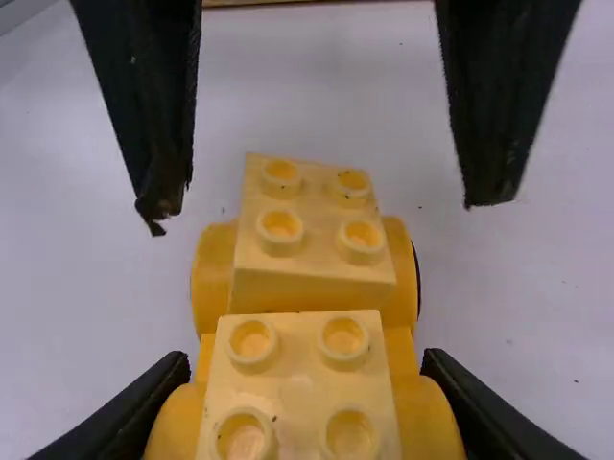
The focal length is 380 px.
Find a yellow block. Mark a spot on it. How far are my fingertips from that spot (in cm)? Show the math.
Where the fingertips would meet: pixel (310, 372), depth ≈ 9.5 cm
Yellow block: pixel (299, 388), depth ≈ 6.5 cm
Ahead = object depth - fingertip depth = 6.5 - 9.5 = -3.0 cm
Right of the fingertips ≈ -0.2 cm
Down from the fingertips ≈ -0.8 cm
Total distance = sqrt(ahead^2 + right^2 + down^2) = sqrt((-3.0)^2 + (-0.2)^2 + (-0.8)^2) = 3.1 cm
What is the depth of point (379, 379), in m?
0.07
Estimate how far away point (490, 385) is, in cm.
10.1
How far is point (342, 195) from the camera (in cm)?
8.7
